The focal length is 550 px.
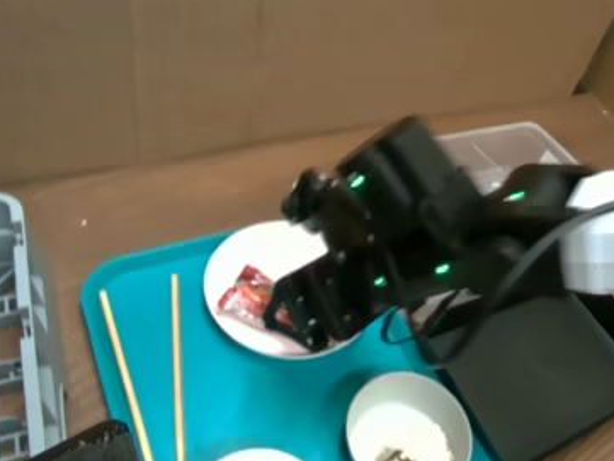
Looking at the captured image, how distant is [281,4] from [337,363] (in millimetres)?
412

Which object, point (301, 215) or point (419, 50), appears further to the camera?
point (419, 50)

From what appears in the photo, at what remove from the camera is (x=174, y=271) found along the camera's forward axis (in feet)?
2.100

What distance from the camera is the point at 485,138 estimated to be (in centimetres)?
74.4

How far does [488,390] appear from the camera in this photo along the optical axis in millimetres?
579

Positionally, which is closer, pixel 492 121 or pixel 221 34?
pixel 221 34

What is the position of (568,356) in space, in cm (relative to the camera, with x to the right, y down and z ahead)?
(31.5, 15.2, 62.0)

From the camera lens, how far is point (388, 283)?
403 mm

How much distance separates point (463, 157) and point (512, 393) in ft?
1.095

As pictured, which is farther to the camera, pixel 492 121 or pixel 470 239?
pixel 492 121

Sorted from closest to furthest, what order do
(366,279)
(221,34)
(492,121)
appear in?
(366,279), (221,34), (492,121)

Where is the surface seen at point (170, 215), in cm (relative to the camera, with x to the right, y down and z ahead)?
(-15.9, -1.7, 70.2)

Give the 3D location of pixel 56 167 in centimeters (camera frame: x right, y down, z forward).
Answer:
(-28.7, -7.2, 70.6)

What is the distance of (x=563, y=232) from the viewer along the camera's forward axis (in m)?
0.292

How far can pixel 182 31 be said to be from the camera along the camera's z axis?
639 millimetres

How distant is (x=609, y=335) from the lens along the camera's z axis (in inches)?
25.39

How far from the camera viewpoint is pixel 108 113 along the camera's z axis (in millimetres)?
678

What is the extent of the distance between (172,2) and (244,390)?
40.3 cm

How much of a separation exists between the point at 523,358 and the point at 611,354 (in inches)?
4.94

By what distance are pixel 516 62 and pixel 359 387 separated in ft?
2.079

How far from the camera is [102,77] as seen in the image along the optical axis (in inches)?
25.33

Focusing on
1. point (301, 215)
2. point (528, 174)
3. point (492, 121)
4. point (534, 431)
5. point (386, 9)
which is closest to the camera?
point (528, 174)

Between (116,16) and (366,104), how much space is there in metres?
0.365
